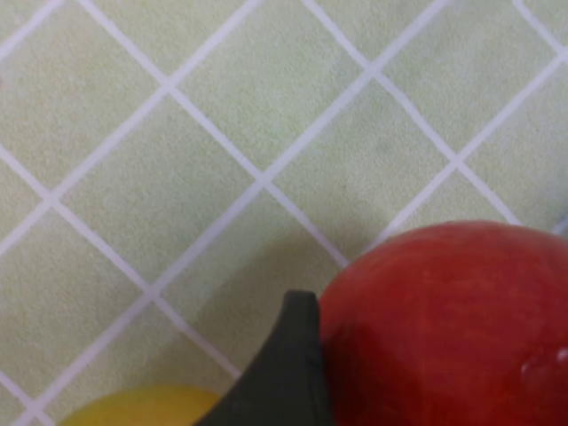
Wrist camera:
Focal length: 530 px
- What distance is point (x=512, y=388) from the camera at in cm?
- 8.1 cm.
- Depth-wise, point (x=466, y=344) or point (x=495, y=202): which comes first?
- Point (x=466, y=344).
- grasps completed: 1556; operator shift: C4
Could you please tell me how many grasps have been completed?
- 1556 grasps have been completed.
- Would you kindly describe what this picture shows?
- A shiny red rounded object and part of a yellow one sit at the bottom edge beside a dark gripper finger, over a pale greenish-yellow cloth with a grid of whitish lines.
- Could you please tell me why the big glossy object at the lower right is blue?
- It is red, not blue.
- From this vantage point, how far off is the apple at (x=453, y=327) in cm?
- 8.7 cm.
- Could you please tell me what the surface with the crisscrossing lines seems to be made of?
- Woven fabric
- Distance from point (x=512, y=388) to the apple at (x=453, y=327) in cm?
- 1.2 cm.
